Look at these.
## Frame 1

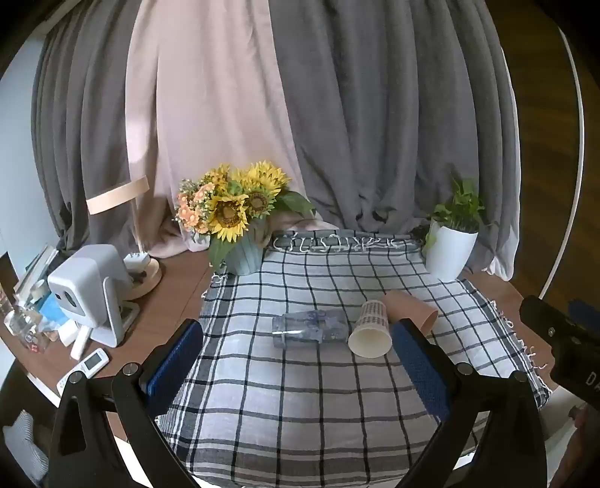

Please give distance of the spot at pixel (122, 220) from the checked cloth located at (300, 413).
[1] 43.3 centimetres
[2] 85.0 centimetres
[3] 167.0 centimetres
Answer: 2
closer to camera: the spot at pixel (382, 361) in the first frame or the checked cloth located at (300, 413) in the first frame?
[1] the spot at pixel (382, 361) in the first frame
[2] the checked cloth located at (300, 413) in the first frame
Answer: 2
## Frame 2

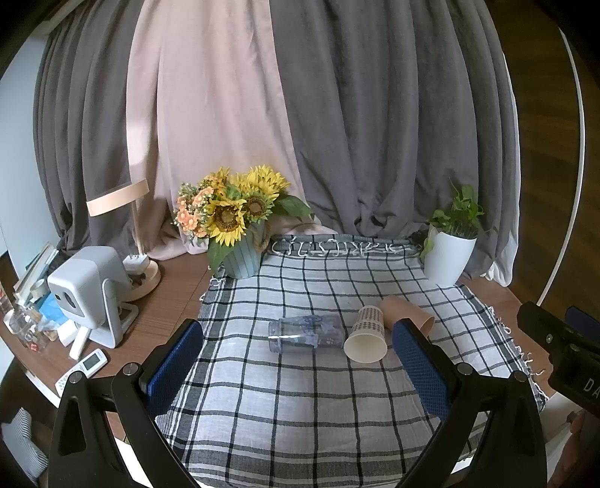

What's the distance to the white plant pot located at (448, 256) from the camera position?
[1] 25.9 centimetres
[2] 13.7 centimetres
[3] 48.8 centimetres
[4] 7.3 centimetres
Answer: 3
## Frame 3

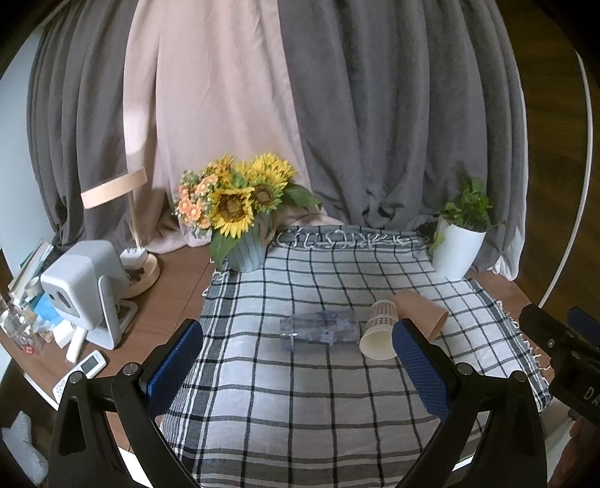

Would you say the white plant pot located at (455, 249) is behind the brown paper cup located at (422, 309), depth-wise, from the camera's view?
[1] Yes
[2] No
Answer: 1
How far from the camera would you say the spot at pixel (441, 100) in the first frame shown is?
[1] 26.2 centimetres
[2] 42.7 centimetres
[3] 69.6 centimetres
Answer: 2
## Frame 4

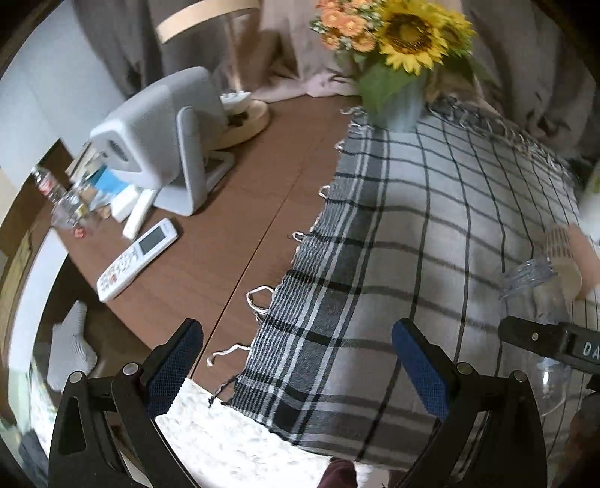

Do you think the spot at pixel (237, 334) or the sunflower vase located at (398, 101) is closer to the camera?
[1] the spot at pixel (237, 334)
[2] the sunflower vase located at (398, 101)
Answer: 1
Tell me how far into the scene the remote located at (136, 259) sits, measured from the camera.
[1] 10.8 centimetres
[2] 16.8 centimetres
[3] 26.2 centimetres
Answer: 3
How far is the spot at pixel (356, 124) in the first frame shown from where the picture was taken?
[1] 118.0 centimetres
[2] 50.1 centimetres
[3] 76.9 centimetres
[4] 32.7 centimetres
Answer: 2
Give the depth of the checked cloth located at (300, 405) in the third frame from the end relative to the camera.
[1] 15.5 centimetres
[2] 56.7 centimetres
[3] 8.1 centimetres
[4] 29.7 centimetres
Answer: 4
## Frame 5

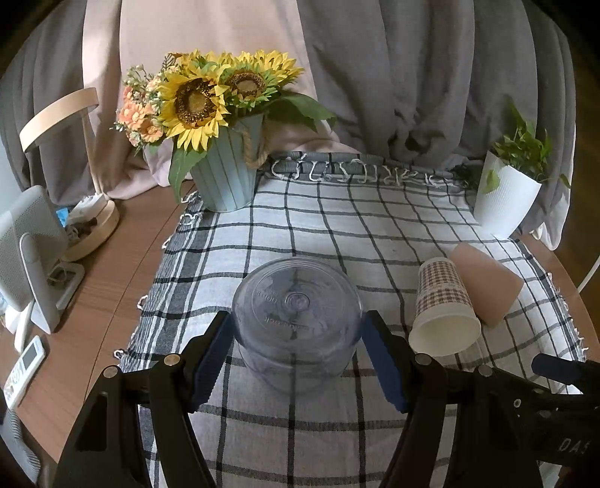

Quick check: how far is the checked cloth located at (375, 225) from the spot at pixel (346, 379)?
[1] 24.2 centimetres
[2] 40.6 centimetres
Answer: 1
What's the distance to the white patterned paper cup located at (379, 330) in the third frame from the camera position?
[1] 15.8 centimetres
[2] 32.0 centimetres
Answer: 2
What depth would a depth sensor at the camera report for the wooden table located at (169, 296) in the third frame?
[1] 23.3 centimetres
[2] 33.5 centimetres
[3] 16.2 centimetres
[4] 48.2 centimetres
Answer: 4
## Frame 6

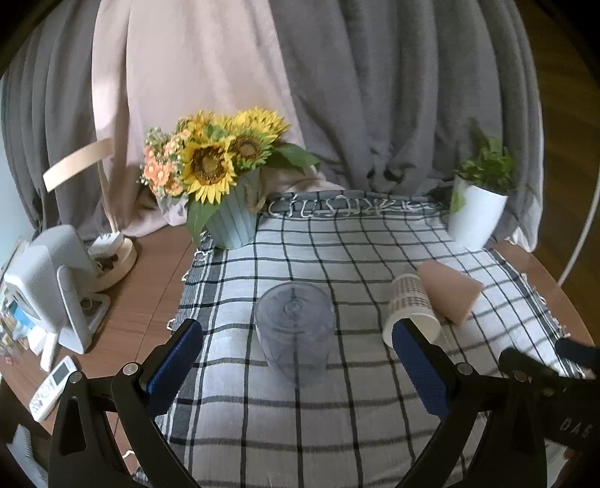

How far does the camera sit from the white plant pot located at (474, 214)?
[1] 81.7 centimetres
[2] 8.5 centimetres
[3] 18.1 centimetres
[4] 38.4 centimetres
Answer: 4
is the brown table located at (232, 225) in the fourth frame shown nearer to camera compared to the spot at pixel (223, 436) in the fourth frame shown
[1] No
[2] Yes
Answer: 2
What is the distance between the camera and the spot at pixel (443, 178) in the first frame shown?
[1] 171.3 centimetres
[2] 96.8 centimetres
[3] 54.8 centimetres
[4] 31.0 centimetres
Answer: 3
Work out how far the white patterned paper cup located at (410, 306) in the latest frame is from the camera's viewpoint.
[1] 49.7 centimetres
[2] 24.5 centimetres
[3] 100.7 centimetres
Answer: 2
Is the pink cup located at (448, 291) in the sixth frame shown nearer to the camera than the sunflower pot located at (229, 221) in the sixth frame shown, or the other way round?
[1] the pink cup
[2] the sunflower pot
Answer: 1
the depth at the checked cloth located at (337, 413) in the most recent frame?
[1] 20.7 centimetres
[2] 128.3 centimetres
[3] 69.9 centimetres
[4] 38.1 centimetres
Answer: 1
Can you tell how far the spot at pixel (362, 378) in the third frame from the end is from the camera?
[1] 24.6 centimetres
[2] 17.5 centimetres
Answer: 2
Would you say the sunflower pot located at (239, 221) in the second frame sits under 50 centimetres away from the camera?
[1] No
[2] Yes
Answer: 2
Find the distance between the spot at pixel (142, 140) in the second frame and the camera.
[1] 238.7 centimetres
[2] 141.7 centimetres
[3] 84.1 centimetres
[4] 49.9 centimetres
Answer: 4
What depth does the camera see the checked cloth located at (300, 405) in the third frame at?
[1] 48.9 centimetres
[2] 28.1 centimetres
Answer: 2
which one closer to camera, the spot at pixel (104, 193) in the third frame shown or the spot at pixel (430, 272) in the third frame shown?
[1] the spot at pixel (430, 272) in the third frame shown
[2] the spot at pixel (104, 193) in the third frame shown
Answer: 2
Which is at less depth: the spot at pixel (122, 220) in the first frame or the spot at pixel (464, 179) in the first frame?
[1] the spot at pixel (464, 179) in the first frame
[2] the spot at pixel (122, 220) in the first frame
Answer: 1
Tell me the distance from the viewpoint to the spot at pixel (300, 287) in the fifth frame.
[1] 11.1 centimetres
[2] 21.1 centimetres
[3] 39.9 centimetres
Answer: 1
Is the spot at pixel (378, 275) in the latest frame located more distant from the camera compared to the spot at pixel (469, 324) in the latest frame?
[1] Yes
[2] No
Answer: 1
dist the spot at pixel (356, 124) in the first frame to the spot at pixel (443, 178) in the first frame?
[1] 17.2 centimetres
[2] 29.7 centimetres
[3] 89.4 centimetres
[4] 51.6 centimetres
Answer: 2
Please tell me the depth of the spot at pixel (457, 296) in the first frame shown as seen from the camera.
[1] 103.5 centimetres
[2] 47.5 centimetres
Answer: 2
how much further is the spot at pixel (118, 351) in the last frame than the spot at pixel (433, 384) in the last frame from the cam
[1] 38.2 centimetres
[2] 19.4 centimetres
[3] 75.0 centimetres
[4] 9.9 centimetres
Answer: 2
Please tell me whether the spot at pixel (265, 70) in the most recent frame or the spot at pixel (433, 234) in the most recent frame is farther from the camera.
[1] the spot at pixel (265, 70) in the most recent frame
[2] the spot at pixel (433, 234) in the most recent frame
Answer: 2
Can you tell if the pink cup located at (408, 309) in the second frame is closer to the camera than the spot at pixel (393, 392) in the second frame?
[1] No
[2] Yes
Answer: 1
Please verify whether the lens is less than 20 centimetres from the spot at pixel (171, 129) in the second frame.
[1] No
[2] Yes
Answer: 1
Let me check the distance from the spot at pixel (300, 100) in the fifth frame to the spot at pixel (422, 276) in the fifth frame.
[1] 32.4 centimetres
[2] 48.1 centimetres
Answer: 1
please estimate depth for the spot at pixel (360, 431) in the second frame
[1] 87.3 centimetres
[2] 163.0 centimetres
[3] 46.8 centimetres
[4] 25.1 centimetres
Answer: 4
